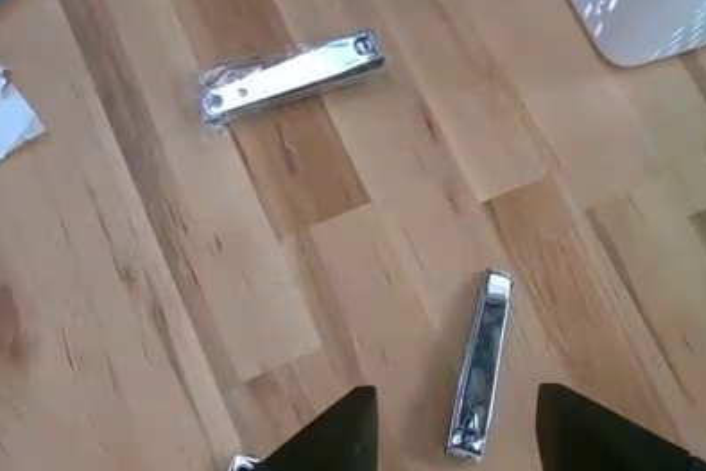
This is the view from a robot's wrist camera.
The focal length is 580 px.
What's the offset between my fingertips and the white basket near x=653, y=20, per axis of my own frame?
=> Right by 9.4 centimeters, up by 8.4 centimeters, forward by 18.2 centimeters.
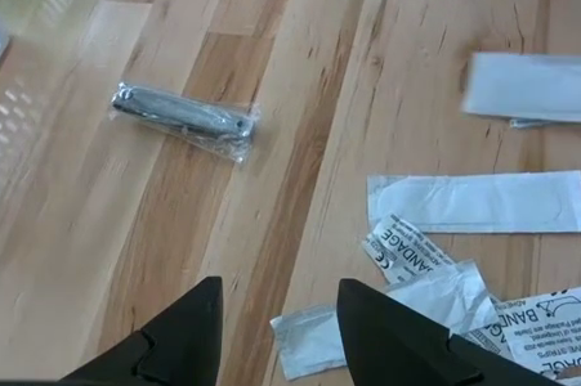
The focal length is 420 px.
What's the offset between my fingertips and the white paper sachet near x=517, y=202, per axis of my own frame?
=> Right by 11.1 centimeters, up by 0.5 centimeters, forward by 8.1 centimeters.
